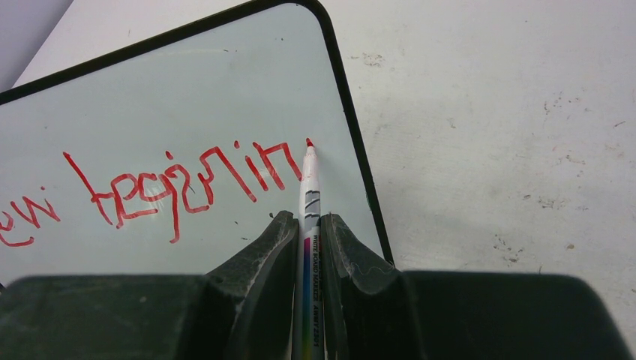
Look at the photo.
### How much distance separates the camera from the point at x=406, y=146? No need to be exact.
About 30 cm

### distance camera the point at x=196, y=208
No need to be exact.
About 21 cm

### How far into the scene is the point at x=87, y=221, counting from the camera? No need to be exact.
About 22 cm

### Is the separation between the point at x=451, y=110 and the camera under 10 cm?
No

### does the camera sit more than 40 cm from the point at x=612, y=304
No

